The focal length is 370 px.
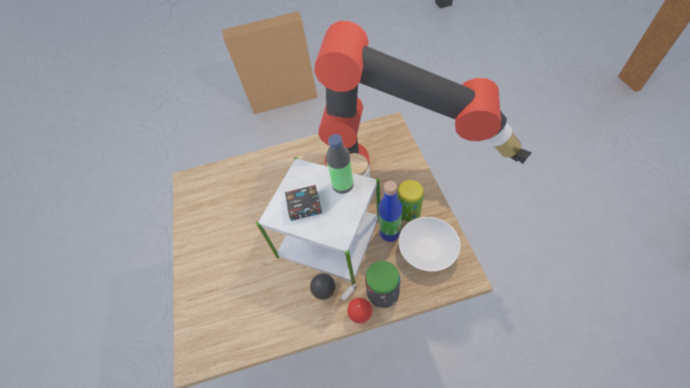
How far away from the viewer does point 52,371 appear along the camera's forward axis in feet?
5.335

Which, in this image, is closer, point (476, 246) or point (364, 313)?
point (364, 313)

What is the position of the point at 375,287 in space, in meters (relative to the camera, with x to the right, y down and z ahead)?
(0.070, 0.216, 0.855)

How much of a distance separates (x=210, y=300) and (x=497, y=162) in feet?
5.371

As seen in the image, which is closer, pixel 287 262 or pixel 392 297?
pixel 392 297

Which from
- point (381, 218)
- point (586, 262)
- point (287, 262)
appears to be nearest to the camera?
point (381, 218)

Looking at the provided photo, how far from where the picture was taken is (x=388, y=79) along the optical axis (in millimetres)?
864

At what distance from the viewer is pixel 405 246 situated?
1.011 m

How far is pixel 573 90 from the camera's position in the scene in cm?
226.9

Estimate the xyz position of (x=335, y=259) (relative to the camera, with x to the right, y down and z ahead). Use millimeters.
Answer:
(-26, 178, 1012)

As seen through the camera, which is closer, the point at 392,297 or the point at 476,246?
the point at 392,297

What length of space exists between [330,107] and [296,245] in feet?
1.287

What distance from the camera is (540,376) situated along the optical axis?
4.711 ft

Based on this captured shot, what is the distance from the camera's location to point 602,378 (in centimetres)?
141.3

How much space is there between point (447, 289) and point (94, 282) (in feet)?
5.815

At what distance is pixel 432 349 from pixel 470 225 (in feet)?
2.045

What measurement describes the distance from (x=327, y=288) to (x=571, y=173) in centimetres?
162.7

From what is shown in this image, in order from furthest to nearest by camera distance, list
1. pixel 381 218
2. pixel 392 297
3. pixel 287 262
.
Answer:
pixel 287 262, pixel 381 218, pixel 392 297

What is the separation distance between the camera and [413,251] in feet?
3.336

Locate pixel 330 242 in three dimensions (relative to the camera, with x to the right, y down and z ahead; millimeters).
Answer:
(-32, 110, 844)

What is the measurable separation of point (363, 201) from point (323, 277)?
8.71 inches

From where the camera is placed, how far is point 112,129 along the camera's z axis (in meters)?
2.475

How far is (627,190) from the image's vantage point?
1851 mm
